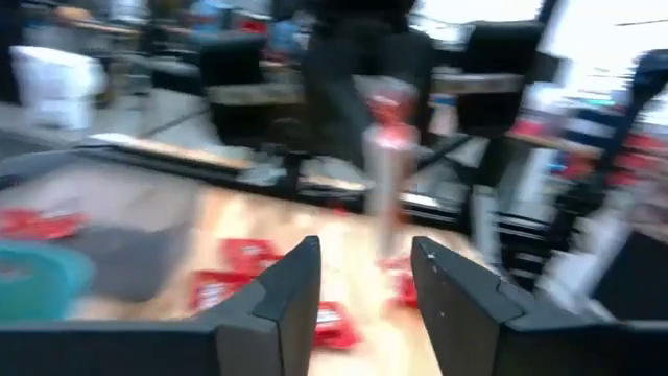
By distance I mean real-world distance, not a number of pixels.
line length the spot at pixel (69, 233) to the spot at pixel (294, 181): 0.351 m.
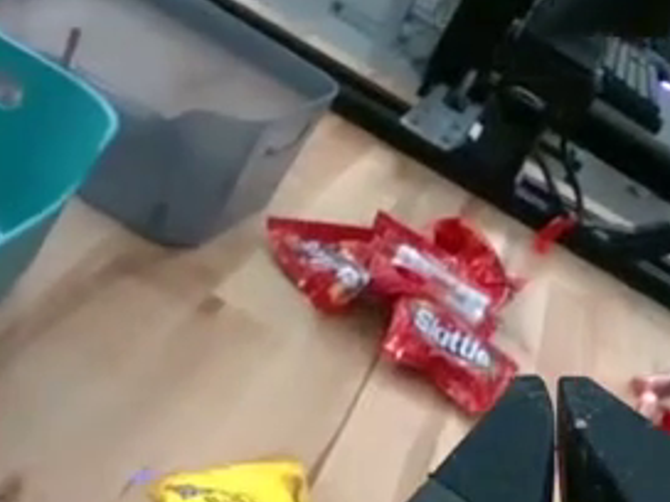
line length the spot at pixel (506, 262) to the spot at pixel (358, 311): 0.188 m.
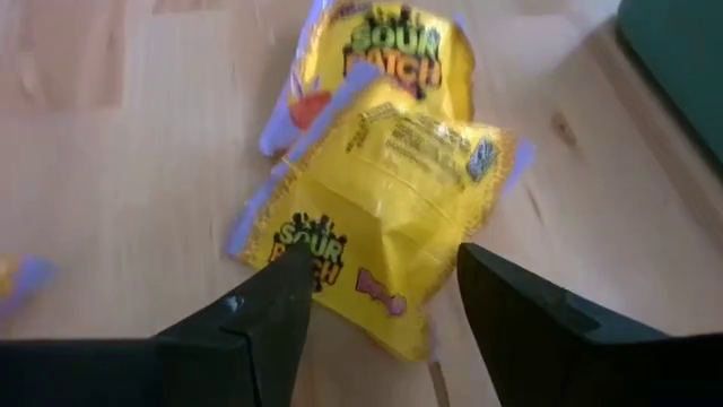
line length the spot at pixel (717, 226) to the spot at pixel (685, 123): 0.049 m.
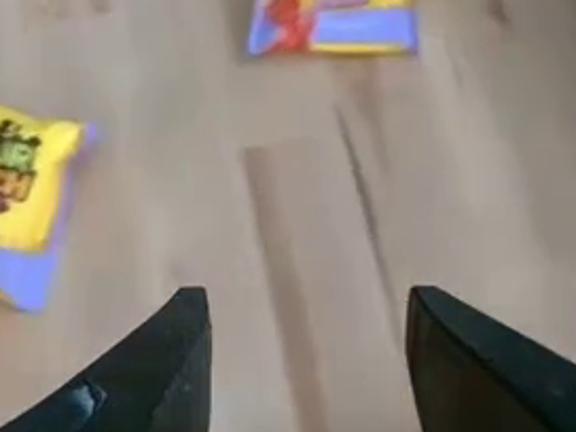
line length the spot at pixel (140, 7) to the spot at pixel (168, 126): 0.062 m.
